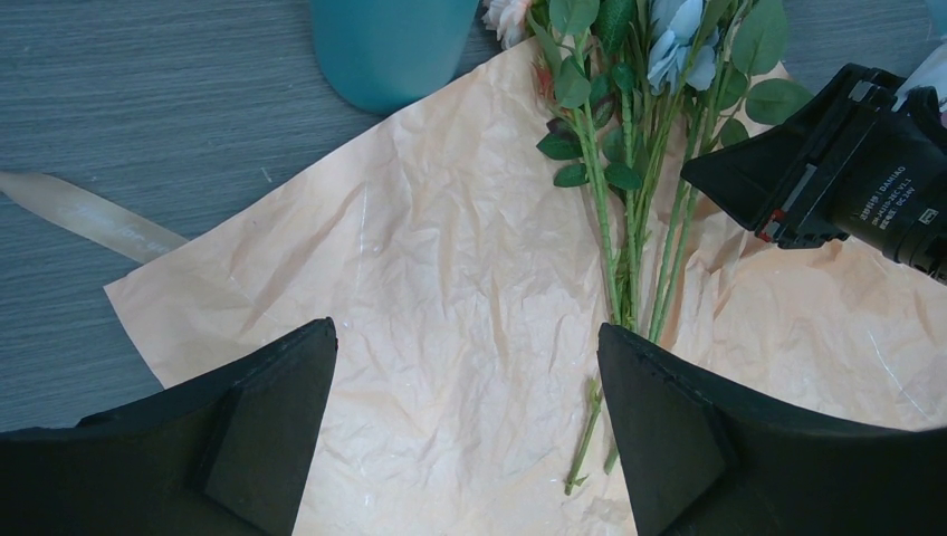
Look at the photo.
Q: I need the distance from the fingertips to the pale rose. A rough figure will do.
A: 26 cm.
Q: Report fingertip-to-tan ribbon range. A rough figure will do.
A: 28 cm.
